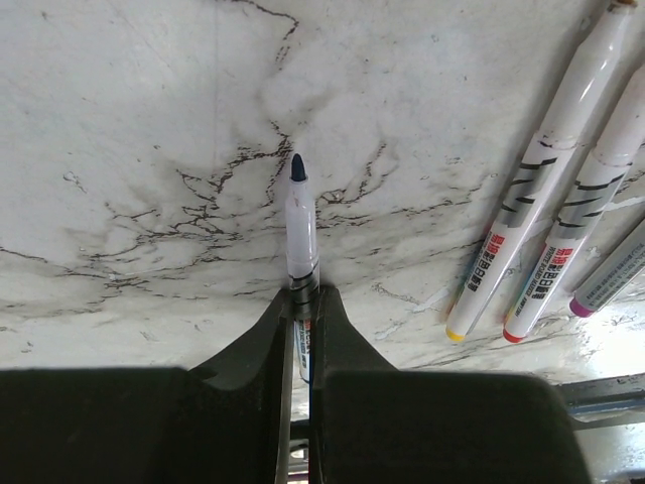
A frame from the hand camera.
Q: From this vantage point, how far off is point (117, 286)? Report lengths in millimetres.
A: About 137 millimetres.
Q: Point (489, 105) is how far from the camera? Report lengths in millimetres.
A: About 91 millimetres.
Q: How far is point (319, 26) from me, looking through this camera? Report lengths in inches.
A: About 3.0 inches.
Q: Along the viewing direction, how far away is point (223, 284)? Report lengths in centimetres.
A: About 14.0 centimetres.
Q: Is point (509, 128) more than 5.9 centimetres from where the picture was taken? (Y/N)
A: Y.
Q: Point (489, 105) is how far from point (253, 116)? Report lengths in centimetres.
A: About 5.5 centimetres.
